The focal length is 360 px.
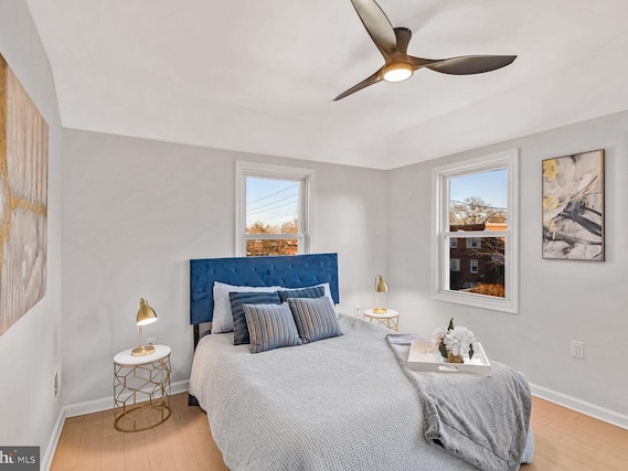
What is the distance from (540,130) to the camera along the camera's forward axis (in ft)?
9.70

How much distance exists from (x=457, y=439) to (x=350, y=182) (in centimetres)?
301

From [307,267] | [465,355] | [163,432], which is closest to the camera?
[465,355]

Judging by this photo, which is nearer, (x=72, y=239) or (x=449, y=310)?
(x=72, y=239)

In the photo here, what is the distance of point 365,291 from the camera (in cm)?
434

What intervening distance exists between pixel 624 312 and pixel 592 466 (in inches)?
42.3

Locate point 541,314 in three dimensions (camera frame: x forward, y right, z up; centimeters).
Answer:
(300, 192, -67)

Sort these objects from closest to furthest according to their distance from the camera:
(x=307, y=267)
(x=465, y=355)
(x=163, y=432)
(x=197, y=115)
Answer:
(x=465, y=355), (x=163, y=432), (x=197, y=115), (x=307, y=267)

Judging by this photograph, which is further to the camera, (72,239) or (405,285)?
(405,285)

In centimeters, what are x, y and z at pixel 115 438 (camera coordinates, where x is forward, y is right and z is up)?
(248, -137, -140)

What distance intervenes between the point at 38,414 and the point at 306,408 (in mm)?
1472

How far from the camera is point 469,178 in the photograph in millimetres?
3706

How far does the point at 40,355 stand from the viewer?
200 centimetres

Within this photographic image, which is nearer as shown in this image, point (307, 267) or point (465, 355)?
point (465, 355)

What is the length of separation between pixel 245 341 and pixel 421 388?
1413 millimetres

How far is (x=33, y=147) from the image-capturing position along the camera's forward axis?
1.75 metres

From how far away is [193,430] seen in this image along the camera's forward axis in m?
2.57

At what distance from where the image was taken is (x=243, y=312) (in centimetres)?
286

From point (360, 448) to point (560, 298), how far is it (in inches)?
90.0

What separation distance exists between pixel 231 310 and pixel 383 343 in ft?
4.24

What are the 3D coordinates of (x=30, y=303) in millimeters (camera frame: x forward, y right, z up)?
(1716, -1354, -326)

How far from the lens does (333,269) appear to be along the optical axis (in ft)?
13.1

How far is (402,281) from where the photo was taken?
4320 millimetres
